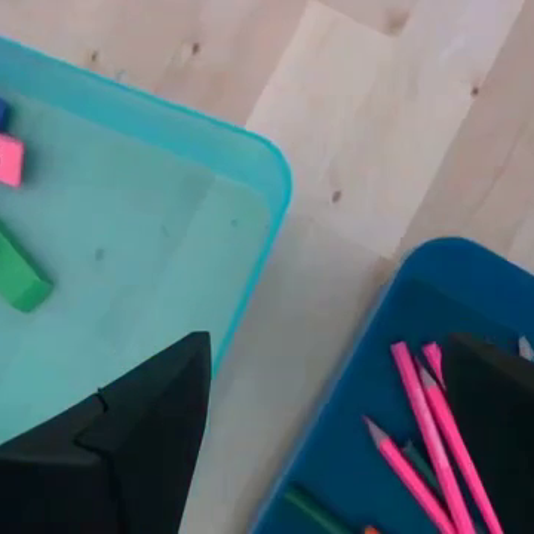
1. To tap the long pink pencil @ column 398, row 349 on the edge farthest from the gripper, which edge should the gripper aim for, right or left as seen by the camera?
right
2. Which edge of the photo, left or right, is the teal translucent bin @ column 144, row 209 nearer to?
left
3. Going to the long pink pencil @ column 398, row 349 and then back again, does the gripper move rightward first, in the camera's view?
yes
